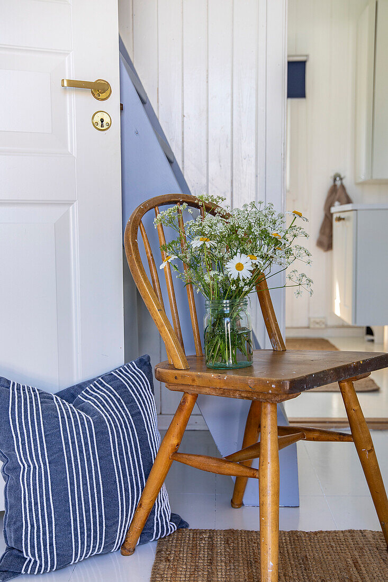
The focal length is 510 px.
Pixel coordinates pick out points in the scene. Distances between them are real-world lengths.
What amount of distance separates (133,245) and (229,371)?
372 millimetres

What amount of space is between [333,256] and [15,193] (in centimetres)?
304

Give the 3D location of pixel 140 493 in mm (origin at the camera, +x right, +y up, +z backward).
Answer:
(-129, -490, -1241)

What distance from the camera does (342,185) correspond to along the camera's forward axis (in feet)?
13.5

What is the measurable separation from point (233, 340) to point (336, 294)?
2.69 metres

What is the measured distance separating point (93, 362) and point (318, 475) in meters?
0.86

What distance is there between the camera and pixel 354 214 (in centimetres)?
271

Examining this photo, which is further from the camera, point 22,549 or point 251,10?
point 251,10

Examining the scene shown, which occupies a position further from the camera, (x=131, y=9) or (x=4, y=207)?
(x=131, y=9)

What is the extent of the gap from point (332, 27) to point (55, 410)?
3.95 meters

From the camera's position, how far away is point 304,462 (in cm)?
182

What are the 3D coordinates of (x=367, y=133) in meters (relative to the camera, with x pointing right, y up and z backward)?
(1.30, 1.18, -3.86)

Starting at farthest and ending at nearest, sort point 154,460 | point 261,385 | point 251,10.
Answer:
1. point 251,10
2. point 154,460
3. point 261,385

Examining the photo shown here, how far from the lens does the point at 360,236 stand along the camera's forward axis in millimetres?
2713

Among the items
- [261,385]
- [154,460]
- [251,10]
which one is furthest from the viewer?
[251,10]

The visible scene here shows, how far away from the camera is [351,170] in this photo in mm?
4145

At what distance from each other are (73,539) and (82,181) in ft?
2.83

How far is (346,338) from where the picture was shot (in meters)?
4.11

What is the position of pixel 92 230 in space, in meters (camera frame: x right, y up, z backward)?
(-0.27, 0.16, -1.37)

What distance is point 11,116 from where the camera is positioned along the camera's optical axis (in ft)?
4.26

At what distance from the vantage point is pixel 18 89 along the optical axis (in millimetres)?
1299

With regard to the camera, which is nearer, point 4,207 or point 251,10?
point 4,207

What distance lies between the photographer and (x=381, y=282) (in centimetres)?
265
